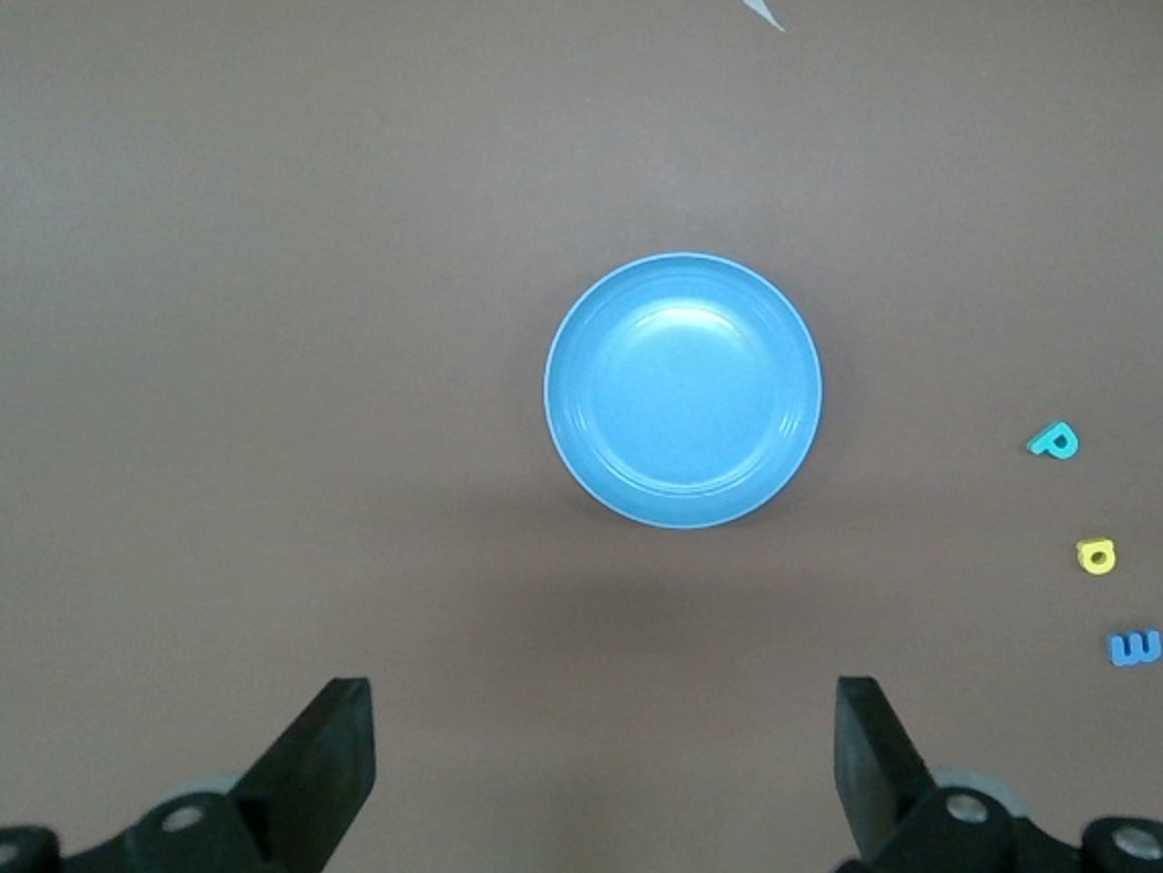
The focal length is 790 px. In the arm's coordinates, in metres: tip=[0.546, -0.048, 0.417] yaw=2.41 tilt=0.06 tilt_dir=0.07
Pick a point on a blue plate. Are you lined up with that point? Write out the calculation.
Blue plate: pixel (685, 392)
Going straight down, the gripper lands at: (665, 408)
Gap right in the picture ≈ 0.015 m
Gap up in the picture ≈ 0.012 m
Picture right, in the arm's axes = (cos(yaw), sin(yaw)) = (cos(2.41), sin(2.41)) = (-0.744, 0.668)
Picture up, in the arm's axes = (-sin(yaw), cos(yaw)) = (-0.668, -0.744)
Move = gap right × picture right + gap up × picture up = 0.015 × (-0.744, 0.668) + 0.012 × (-0.668, -0.744) = (-0.019, 0.001) m
New position = tip + move = (0.546, -0.048) + (-0.019, 0.001) = (0.527, -0.047) m
Length of the move = √((-0.019)² + 0.001²) = 0.019 m
Lined up (within 0.02 m)? 0.019 < 0.02, so yes
